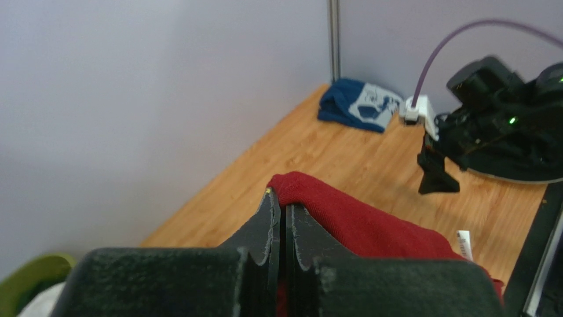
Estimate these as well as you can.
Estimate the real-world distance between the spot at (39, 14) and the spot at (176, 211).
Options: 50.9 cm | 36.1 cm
50.9 cm
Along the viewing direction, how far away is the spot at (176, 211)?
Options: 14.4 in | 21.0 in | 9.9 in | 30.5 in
30.5 in
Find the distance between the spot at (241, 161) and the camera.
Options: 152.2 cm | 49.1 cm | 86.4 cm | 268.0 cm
86.4 cm
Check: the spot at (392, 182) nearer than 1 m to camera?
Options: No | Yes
Yes
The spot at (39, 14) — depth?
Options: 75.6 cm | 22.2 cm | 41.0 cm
41.0 cm
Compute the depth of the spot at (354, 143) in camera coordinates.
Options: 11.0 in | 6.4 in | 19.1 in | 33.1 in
33.1 in
